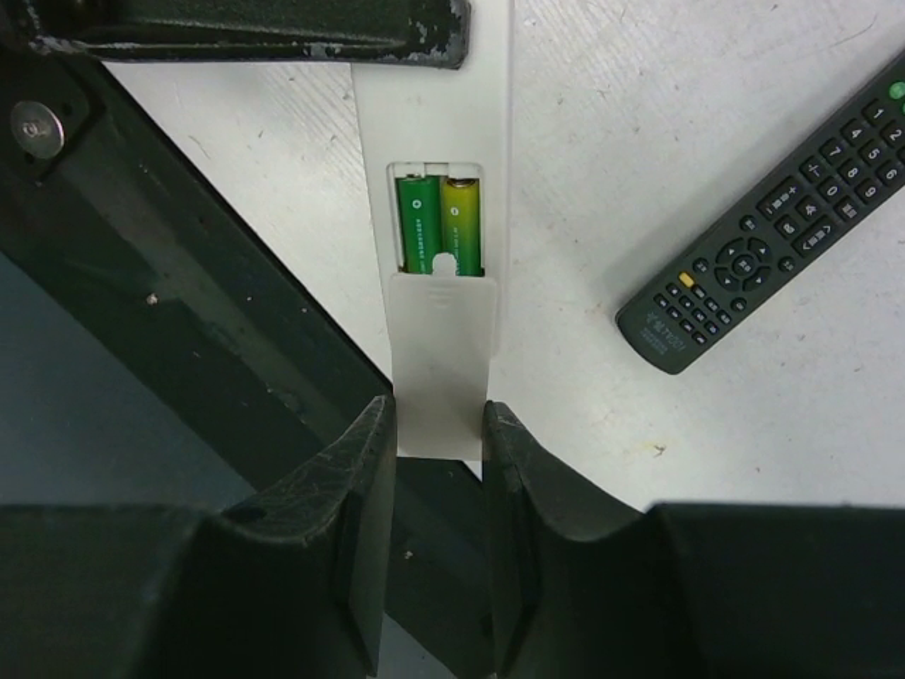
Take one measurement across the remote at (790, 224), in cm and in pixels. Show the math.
Physical span ≈ 4.5 cm
Edge pixels: (757, 187), (818, 255)
Span in the image = √((818 - 757)² + (255 - 187)²) = 91 px
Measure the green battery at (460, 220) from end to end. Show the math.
Physical span ≈ 2.2 cm
Edge pixels: (459, 180), (462, 274)
Span in the image = √((462 - 459)² + (274 - 180)²) = 94 px
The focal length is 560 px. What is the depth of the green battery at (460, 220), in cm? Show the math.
Distance from the camera = focal length × physical span / span in the image = 560 × 2.2 / 94 = 13.1 cm
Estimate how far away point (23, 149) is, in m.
0.310
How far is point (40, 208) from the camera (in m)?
0.329
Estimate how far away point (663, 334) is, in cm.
28.7
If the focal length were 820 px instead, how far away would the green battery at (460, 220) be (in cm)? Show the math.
Distance from the camera = focal length × physical span / span in the image = 820 × 2.2 / 94 = 19.2 cm
